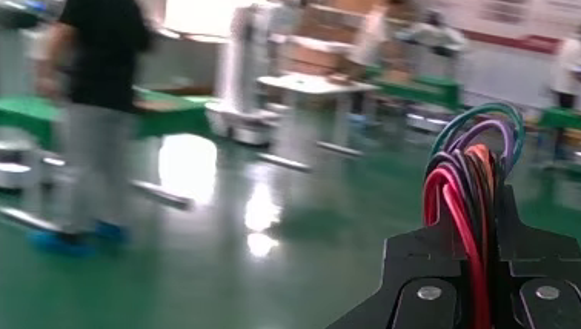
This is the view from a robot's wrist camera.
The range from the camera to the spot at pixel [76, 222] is 395 cm.
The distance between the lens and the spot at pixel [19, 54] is 501 cm.
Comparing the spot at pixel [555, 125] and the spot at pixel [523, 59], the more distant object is the spot at pixel [523, 59].
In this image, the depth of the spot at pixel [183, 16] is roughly 847 cm.
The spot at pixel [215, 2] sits 870 cm from the camera.
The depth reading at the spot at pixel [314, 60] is 839 cm.
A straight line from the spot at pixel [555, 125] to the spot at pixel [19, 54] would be 489 cm long.
